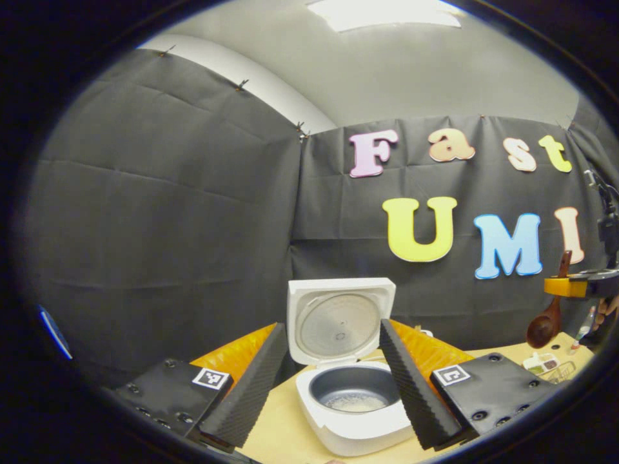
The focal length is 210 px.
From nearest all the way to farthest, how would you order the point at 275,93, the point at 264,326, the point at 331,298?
the point at 331,298 < the point at 264,326 < the point at 275,93

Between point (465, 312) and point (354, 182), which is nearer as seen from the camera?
point (465, 312)

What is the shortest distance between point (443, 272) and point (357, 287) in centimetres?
54.5

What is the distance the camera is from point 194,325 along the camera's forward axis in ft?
2.078

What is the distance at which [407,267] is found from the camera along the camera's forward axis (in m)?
0.787

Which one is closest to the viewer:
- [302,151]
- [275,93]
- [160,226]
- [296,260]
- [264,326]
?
[160,226]

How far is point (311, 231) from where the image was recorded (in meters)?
1.091

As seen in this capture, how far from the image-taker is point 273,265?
1.020 meters

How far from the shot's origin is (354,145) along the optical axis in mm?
1070

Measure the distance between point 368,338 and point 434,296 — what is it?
451 mm

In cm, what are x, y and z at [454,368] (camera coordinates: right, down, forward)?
(6.4, 7.2, 5.5)

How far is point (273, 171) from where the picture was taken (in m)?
1.064

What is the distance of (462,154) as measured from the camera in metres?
0.713

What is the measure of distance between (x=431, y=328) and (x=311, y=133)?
1637mm

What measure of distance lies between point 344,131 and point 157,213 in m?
1.138

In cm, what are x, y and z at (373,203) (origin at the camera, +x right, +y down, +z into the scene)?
(30.0, -15.6, 93.6)

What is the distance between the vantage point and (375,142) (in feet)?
3.365

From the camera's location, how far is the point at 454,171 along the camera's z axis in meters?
0.741

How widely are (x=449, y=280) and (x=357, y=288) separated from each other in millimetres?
555

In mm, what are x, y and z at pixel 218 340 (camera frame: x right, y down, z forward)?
(-402, 521, 706)

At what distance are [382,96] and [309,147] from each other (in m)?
1.727

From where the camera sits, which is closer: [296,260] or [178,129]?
[178,129]
